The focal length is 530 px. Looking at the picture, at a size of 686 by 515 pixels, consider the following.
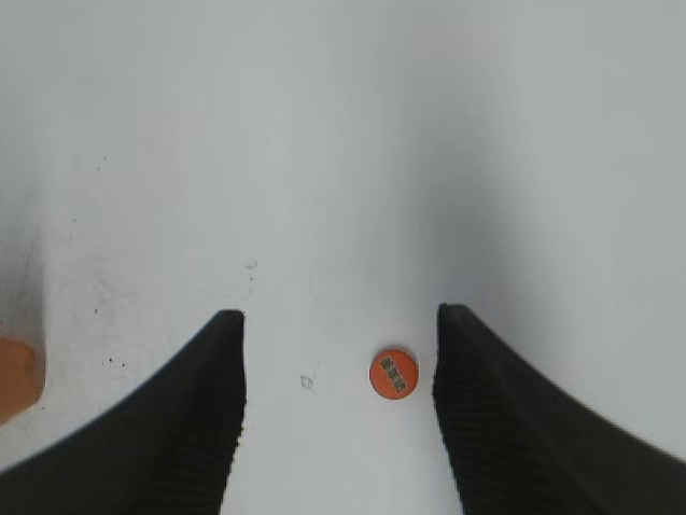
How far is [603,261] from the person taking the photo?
31.9 centimetres

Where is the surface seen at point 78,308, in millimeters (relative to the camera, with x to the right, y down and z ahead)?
(-178, 34, 361)

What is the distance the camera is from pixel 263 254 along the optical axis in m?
0.349

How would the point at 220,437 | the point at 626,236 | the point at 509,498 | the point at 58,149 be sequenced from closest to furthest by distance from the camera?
the point at 509,498 < the point at 220,437 < the point at 626,236 < the point at 58,149

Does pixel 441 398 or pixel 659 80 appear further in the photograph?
pixel 659 80

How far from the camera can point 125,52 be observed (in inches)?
15.09

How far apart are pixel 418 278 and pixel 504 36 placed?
0.559ft

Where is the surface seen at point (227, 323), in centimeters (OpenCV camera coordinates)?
(-2.3, 1.3, 10.8)

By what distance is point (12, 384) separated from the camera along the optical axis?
1.100 feet

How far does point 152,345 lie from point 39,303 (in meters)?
0.087

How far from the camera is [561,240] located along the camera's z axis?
32.4 centimetres

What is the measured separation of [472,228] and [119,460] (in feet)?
0.952

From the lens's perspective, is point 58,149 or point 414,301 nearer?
point 414,301

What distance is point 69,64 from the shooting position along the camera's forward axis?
0.388 m

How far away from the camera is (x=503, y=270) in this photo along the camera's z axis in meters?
0.326

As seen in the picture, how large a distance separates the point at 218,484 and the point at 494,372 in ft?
0.184

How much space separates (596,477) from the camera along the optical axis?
62 mm

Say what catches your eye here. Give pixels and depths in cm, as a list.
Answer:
- cap [393,372]: 31.6 cm
